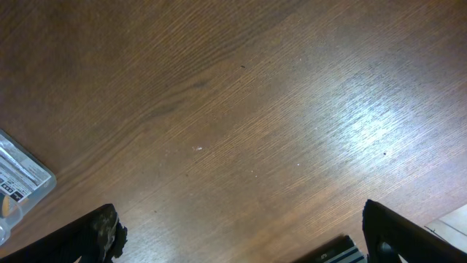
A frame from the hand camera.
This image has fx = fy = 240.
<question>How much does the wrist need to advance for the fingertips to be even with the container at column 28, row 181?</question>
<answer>About 15.5 centimeters</answer>
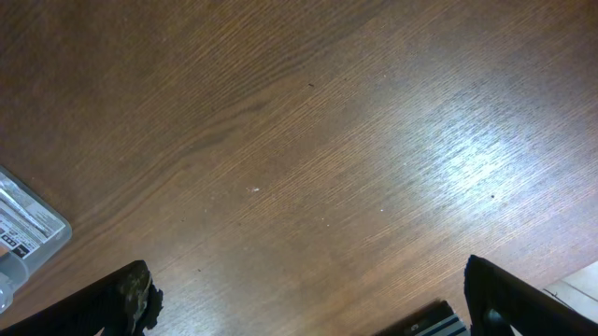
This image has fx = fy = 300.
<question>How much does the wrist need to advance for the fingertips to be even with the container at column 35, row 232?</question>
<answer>About 15.4 centimeters</answer>
